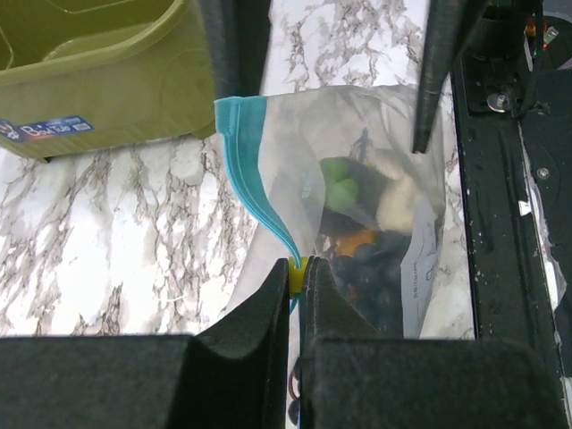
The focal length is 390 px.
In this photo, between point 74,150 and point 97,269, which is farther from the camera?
point 74,150

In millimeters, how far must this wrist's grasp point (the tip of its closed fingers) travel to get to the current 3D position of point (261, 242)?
280

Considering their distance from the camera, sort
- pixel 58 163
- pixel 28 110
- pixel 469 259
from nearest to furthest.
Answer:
1. pixel 469 259
2. pixel 28 110
3. pixel 58 163

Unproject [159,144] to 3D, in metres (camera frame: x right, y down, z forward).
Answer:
(-0.169, -0.095, 0.540)

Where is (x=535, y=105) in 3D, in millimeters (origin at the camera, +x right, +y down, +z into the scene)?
(271, -118, 397)

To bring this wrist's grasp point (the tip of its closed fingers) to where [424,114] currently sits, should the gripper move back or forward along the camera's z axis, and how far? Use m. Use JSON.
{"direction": "back", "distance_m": 0.040}

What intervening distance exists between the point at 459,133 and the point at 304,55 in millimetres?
245

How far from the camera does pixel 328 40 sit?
1.771 ft

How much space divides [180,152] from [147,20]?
0.26m

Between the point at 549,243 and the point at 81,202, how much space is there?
549 millimetres

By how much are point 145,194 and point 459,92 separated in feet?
1.33

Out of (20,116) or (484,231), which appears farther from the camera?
(20,116)

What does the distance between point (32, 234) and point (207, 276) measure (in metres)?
0.27

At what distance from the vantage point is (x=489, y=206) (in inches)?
14.50

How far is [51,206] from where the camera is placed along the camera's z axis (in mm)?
546

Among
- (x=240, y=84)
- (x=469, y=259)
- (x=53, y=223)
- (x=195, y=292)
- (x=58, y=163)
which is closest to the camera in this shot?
(x=240, y=84)

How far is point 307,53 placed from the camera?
0.54 m

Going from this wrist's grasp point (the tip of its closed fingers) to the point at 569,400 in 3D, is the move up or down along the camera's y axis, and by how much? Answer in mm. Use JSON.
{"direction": "down", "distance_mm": 125}

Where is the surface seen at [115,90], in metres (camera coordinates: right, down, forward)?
(-0.178, -0.130, 0.424)

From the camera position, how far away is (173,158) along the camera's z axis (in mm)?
521

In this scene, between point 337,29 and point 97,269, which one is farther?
point 337,29

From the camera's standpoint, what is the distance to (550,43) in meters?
0.43

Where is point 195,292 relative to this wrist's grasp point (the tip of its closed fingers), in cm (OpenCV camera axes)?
(-10.2, 6.3, 27.4)

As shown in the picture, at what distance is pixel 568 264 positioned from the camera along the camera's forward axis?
0.32m

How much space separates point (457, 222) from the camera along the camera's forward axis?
0.37 metres

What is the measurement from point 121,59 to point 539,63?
41.6 centimetres

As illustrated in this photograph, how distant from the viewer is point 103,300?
17.82 inches
